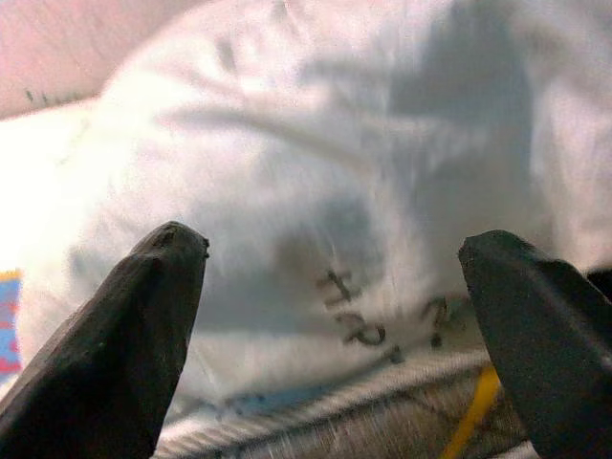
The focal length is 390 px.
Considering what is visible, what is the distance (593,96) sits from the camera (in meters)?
0.129

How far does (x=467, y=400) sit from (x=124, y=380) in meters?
0.176

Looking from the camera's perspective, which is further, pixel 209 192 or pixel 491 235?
pixel 209 192

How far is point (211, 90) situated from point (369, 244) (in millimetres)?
89

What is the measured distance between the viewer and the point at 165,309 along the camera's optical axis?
2.97 inches

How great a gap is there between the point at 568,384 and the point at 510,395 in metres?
0.022

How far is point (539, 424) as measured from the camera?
74mm

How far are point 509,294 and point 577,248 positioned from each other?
93 millimetres

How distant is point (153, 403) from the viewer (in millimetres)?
72

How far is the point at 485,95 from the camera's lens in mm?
139

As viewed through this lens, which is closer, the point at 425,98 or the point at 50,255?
the point at 425,98

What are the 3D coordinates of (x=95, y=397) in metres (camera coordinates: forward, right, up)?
(0.057, -0.031, -0.025)

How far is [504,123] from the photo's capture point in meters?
0.142

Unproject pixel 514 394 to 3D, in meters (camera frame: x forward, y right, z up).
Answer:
(0.082, 0.044, -0.035)

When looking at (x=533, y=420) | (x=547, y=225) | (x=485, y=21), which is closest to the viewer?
(x=533, y=420)

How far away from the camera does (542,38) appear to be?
12.9 centimetres

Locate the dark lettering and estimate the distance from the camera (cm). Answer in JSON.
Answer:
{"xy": [376, 338], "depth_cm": 18.4}

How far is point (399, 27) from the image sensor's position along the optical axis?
133 mm
